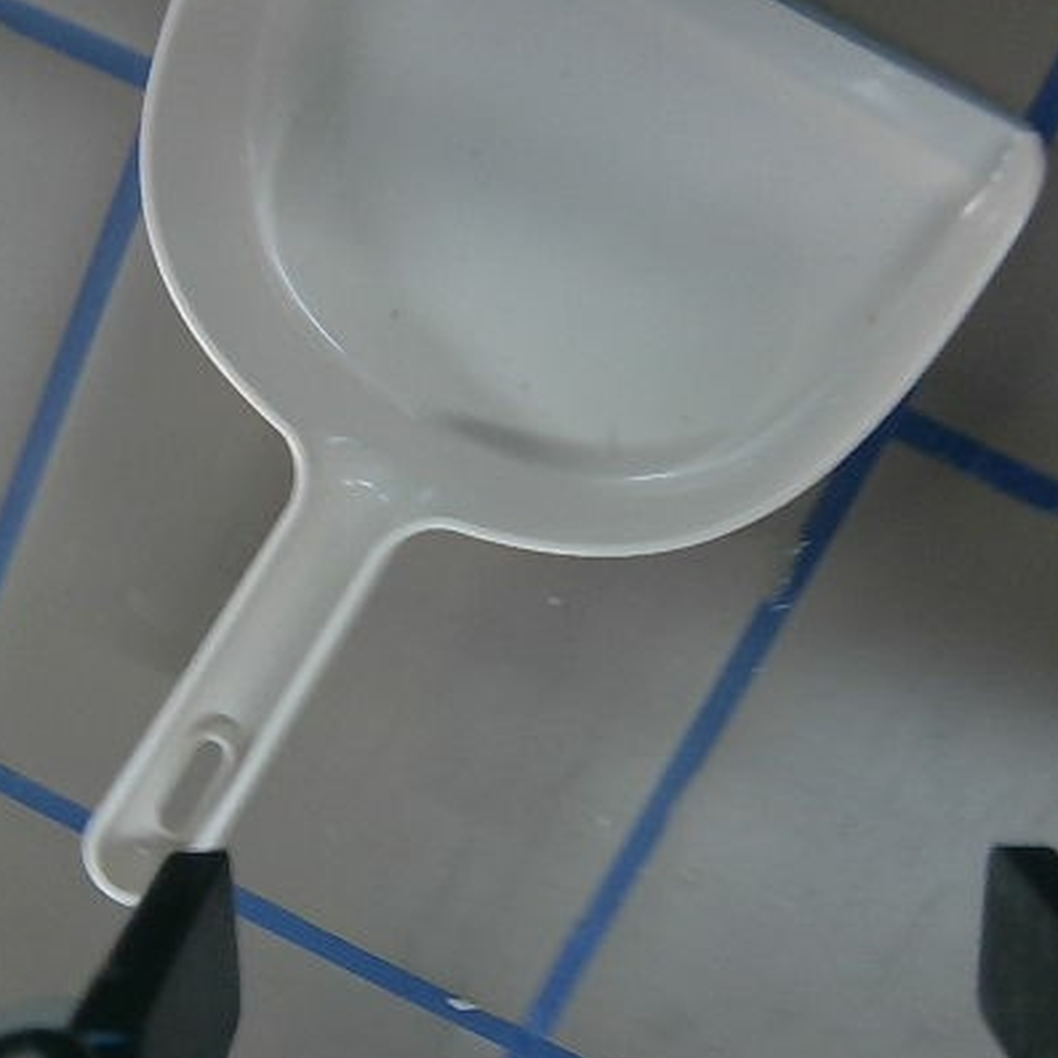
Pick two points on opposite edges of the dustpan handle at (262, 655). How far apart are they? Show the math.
Physical span ≈ 14.2 cm
Opposite edges: (117, 896), (375, 469)
Apparent span = √((375 − 117)² + (896 − 469)²) = 499 px
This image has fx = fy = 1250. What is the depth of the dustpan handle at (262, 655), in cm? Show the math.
Depth = focal length × physical span ÷ apparent span = 1250 × 14.2 ÷ 499 = 35.6 cm
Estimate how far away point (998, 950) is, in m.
0.14
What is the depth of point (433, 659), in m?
0.41
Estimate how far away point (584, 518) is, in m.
0.36
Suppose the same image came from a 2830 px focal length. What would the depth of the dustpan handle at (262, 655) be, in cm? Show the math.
Depth = focal length × physical span ÷ apparent span = 2830 × 14.2 ÷ 499 = 80.5 cm
